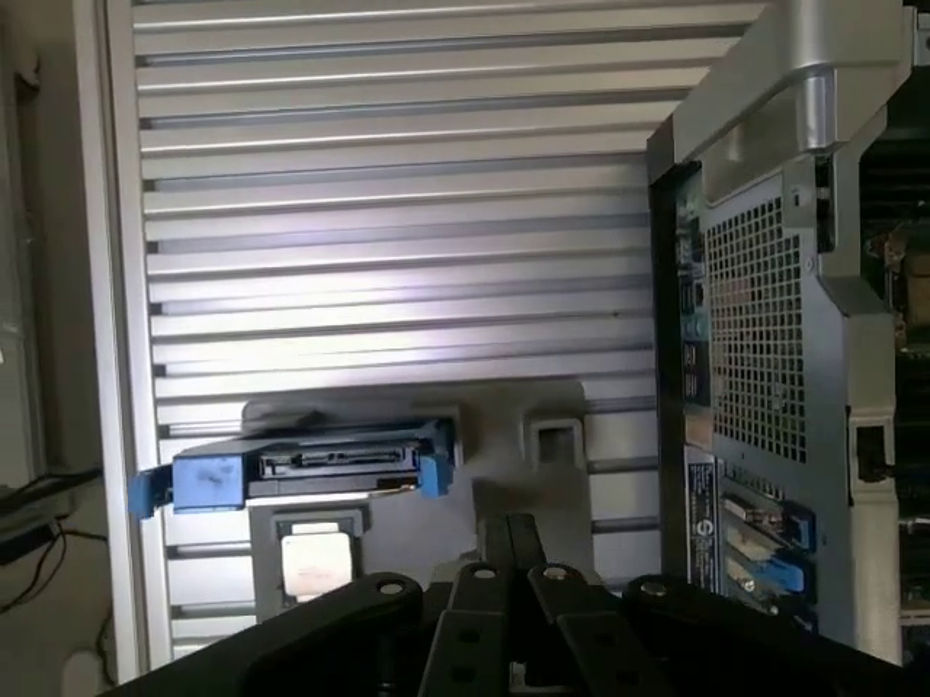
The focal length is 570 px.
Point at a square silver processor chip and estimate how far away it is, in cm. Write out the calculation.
Pixel: (314, 559)
Edge pixels: (282, 569), (351, 564)
Size in the image = √((351 - 282)² + (569 - 564)²) = 69 px
Actual size ≈ 4.3 cm
Distance = focal length × actual size / size in the image = 570 × 4.3 / 69 = 35.5 cm
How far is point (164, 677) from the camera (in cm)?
7.5
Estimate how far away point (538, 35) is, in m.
0.362
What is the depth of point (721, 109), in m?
0.256
